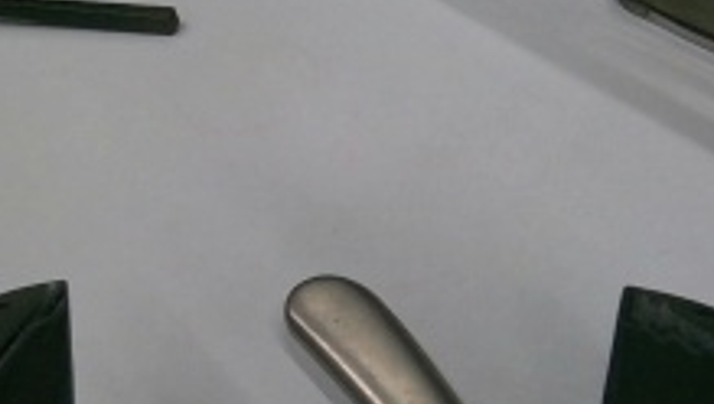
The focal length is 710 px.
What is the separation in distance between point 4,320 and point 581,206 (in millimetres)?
123

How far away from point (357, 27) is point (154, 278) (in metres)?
0.096

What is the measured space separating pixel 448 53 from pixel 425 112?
24 mm

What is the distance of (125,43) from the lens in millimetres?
204

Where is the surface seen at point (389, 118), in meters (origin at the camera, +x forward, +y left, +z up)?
(0.180, -0.007, 0.020)

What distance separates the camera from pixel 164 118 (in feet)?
0.597

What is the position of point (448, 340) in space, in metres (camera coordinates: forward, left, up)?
(0.139, -0.017, -0.027)

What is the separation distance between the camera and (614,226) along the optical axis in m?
0.156

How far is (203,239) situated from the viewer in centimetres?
15.6

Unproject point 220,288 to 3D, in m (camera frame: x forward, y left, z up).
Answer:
(0.147, 0.029, -0.018)

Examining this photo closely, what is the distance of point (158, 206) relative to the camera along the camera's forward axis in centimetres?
16.2

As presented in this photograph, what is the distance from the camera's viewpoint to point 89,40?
0.205 m

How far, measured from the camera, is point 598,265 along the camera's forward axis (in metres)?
0.150

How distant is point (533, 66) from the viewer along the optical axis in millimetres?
191

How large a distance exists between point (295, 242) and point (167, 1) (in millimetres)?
103

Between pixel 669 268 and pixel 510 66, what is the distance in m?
0.068

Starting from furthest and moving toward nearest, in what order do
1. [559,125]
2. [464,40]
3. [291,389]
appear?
[464,40]
[559,125]
[291,389]

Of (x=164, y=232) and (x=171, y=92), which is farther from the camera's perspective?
(x=171, y=92)

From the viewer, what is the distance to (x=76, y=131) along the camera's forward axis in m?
0.180

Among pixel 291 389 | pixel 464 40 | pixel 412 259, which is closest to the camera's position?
pixel 291 389

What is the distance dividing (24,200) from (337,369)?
9.0 cm

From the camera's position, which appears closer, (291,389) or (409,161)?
(291,389)

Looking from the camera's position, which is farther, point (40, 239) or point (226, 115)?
point (226, 115)
